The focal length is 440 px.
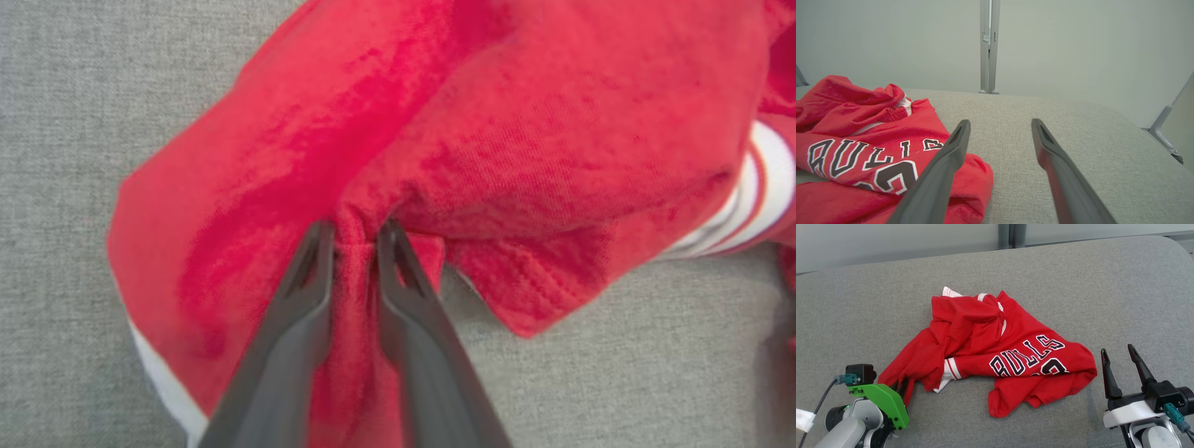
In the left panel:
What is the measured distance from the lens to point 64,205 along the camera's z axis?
10.9 centimetres

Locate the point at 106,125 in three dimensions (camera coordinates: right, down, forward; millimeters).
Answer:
(-84, -28, 116)

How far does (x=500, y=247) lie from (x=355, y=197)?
42mm

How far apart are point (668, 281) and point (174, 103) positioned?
177 millimetres

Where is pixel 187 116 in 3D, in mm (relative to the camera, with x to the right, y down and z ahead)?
(-63, -32, 124)

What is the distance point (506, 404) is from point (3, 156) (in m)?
0.16

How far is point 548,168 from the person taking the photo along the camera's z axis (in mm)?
98

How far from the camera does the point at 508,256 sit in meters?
0.12

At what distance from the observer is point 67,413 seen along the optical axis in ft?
0.34

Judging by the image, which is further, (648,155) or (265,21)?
(265,21)

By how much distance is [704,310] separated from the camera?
17.2cm

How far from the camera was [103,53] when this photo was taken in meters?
0.12

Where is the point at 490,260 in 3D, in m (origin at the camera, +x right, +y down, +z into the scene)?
(0.024, 0.010, 0.119)

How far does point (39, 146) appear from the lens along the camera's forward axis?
0.358 feet

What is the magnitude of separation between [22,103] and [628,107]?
6.13 inches

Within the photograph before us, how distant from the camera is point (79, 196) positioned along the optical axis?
0.11 meters

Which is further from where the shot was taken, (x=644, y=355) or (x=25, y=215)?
(x=644, y=355)

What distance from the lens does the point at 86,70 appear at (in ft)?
0.38

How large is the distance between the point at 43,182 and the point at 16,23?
5.1 centimetres

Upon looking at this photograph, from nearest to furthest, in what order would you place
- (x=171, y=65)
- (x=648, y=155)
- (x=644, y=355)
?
1. (x=648, y=155)
2. (x=171, y=65)
3. (x=644, y=355)

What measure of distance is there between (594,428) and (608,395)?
0.037 ft

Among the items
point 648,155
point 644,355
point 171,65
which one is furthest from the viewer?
point 644,355

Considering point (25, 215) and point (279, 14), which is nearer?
point (25, 215)
